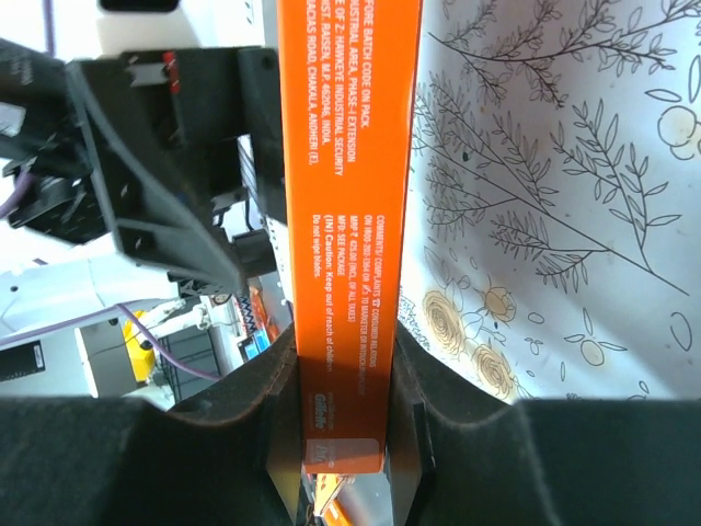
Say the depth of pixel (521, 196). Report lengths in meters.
0.159m
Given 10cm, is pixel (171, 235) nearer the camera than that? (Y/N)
N
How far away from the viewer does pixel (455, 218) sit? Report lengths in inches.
7.9in
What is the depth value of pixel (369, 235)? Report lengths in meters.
0.090m
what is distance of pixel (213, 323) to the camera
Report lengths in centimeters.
158.4cm
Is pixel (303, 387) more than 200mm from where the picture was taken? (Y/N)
N
